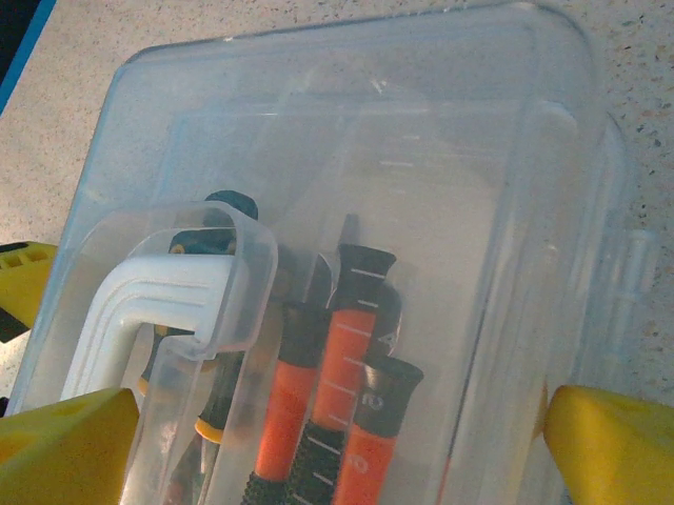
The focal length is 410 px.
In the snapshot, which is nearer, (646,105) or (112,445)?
(112,445)

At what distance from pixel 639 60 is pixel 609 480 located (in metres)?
0.173

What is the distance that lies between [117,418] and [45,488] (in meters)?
0.020

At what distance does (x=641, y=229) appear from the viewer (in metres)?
0.158

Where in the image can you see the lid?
[421, 136]

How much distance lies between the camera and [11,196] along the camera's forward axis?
0.441 metres

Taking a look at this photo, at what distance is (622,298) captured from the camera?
155mm

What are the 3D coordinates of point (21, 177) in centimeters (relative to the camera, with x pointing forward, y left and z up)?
(43.6, 33.9, 8.5)

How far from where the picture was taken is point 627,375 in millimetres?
151

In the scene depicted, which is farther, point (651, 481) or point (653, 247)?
point (653, 247)

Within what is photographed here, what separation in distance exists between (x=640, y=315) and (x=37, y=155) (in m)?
0.526

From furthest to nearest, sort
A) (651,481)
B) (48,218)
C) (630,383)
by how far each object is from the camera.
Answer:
(48,218) > (630,383) > (651,481)

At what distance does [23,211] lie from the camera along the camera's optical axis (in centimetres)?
41.8

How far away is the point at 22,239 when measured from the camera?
408 mm

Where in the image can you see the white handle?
[136,315]

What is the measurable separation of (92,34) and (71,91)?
0.206ft

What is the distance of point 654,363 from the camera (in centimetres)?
14.8

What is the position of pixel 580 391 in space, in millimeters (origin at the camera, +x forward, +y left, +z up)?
(85, -50, -28)

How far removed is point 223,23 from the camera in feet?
1.027
